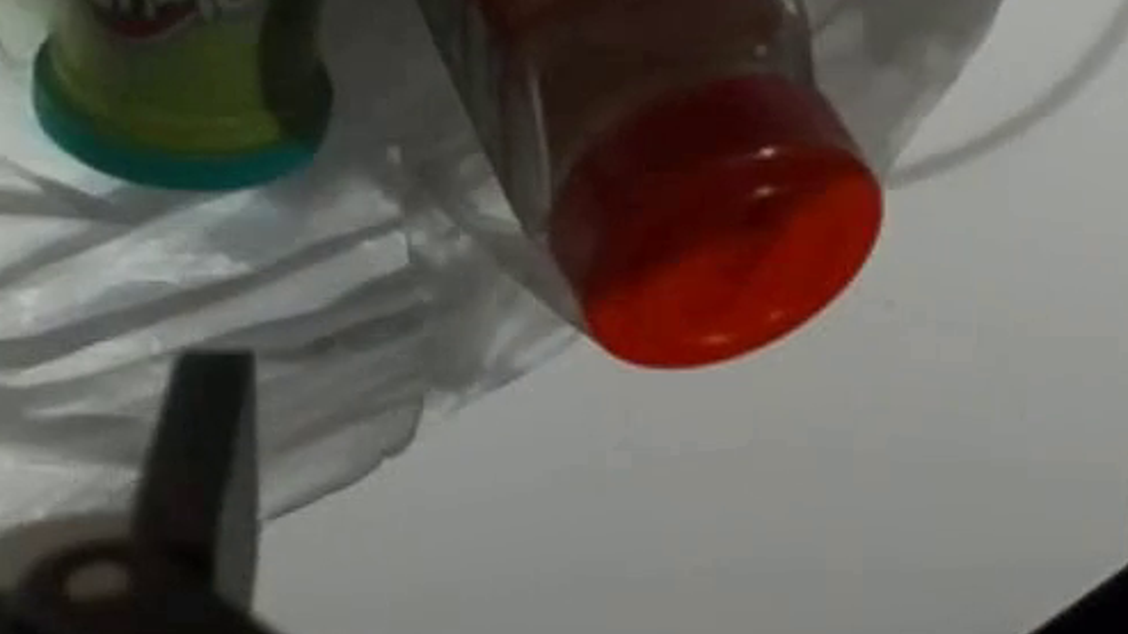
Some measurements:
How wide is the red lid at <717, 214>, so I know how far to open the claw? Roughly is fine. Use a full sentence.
The red lid at <717, 214> has a width of 4 centimetres.
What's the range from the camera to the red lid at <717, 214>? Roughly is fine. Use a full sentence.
The red lid at <717, 214> is at a depth of 22 centimetres.
